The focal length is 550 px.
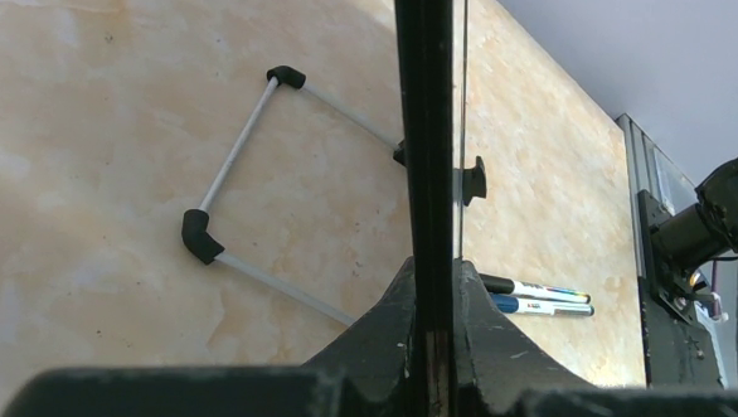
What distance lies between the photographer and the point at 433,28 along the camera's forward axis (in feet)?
0.200

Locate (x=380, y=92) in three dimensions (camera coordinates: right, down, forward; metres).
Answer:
(0.010, -0.088, 0.414)

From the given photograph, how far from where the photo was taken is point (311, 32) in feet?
1.313

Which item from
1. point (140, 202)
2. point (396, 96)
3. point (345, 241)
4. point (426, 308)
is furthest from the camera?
point (396, 96)

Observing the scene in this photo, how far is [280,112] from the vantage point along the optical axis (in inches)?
13.04

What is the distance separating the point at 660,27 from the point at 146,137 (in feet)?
2.447

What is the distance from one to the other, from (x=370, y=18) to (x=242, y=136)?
22.1 centimetres

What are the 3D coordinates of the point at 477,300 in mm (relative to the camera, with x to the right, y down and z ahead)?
(23, 19, 112)

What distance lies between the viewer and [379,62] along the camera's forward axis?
43.7 centimetres

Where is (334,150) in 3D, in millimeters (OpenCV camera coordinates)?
(-20, -36, 343)

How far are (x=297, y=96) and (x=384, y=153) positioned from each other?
6.9 cm

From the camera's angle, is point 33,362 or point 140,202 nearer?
point 33,362

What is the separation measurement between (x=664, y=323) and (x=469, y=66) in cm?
32.1

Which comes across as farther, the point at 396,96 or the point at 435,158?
the point at 396,96

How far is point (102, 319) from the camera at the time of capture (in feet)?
0.693

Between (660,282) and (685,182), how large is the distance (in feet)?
1.305

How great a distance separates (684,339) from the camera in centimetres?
50.1

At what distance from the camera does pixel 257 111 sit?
0.318 meters

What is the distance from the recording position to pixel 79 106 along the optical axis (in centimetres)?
25.4

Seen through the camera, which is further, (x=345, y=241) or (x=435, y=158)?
(x=345, y=241)

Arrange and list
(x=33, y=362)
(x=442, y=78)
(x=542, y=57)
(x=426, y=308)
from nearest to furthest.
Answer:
(x=442, y=78) < (x=426, y=308) < (x=33, y=362) < (x=542, y=57)

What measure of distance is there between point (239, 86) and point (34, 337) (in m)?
0.174

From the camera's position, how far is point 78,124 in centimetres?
24.9
